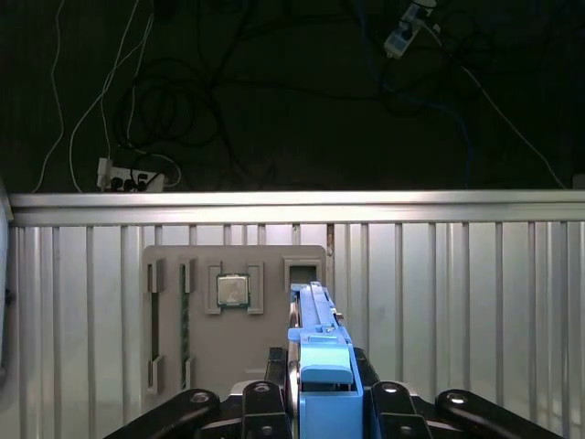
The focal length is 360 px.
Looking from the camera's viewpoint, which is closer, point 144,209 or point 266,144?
point 144,209

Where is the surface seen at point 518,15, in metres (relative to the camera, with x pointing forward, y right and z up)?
(1.267, 0.802, 0.741)

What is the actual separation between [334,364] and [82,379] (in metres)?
0.415

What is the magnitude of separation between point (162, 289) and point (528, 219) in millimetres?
433

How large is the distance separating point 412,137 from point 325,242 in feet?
3.225

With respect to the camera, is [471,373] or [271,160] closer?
[471,373]

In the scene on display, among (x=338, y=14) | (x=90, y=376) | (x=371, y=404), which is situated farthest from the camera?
(x=338, y=14)

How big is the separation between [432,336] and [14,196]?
0.515 m

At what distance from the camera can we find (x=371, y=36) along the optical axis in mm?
1256

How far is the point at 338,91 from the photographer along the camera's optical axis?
1260 millimetres

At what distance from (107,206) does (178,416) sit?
0.378 meters

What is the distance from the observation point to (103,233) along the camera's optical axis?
416 mm

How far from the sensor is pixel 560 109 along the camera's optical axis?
127.3cm

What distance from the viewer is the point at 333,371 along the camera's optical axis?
117mm

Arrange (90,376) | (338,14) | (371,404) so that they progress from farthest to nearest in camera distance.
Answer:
(338,14)
(90,376)
(371,404)

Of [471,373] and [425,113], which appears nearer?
[471,373]

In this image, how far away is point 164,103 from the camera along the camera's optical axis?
1.260m

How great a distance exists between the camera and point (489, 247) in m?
0.425

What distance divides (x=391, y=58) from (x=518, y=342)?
3.629 ft

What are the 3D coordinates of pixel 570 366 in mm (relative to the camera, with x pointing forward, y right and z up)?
(426, 332, -169)

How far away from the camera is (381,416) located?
96 millimetres

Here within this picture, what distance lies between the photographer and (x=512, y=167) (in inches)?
49.98

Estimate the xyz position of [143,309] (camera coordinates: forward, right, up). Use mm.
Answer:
(405, -167, -96)
